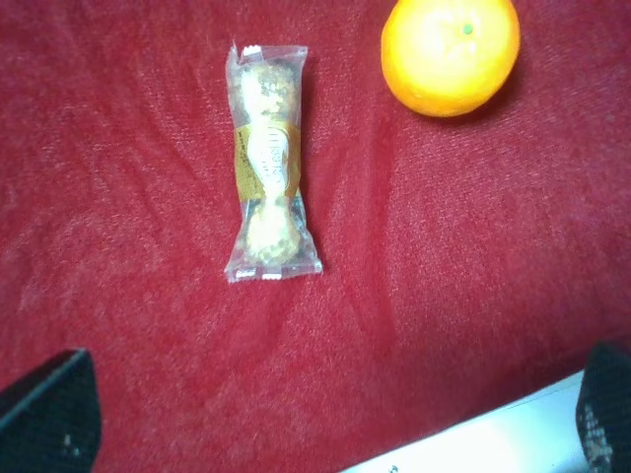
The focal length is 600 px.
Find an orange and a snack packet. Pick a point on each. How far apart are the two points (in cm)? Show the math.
Orange: at (451, 51), depth: about 31.3 cm
Snack packet: at (268, 163), depth: about 32.8 cm
Gap across the image: about 11.1 cm
Depth gap = 32.8 - 31.3 = 1.5 cm
Straight-line distance = sqrt(gap across the image^2 + depth gap^2) = sqrt(11.1^2 + 1.5^2) = 11.2 cm
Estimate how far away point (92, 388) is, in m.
0.121
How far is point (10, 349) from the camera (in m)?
0.355
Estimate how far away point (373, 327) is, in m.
0.378
